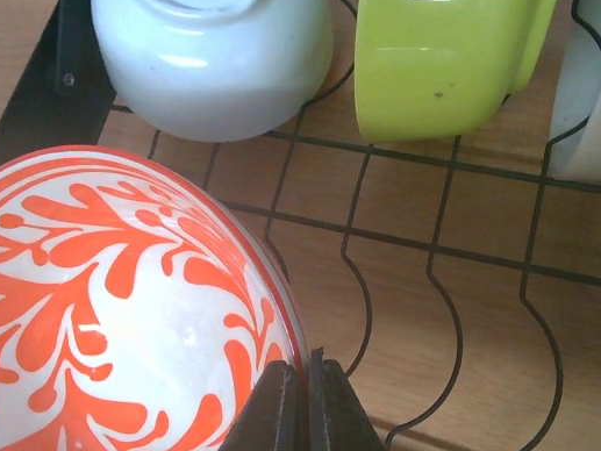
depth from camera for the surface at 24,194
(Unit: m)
approximately 0.117 metres
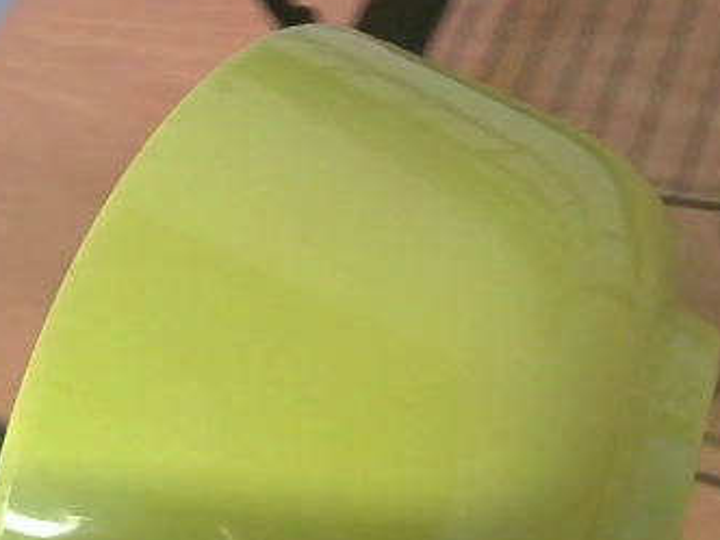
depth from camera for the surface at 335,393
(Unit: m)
approximately 0.070 metres
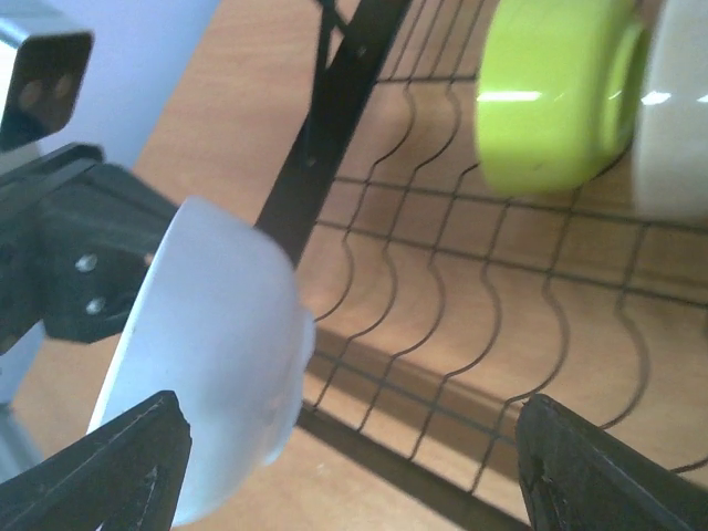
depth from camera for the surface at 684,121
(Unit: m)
approximately 0.151 metres
